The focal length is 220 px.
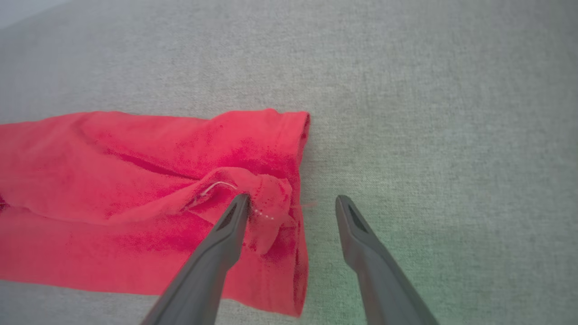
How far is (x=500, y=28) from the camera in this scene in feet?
0.470

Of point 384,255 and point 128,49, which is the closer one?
point 384,255

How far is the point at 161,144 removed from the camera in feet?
0.487

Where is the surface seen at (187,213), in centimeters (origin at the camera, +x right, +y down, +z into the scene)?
(-6.8, 2.2, 14.8)

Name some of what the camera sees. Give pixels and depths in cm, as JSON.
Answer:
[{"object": "garment", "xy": [113, 157], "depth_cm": 15.7}]

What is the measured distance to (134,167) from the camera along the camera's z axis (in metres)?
0.154

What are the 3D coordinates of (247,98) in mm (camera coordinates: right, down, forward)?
(-30, -59, 161)

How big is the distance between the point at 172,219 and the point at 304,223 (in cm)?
9.0

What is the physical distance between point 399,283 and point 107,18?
1.163 ft

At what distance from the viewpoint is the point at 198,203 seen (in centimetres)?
13.6

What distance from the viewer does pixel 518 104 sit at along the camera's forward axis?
128mm

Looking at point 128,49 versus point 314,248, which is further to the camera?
point 128,49

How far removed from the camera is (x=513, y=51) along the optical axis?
0.450 feet

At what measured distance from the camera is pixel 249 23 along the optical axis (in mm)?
181

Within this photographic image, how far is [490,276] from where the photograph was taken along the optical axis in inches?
4.36

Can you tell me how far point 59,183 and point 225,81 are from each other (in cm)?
15.0

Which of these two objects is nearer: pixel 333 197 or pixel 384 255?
pixel 384 255
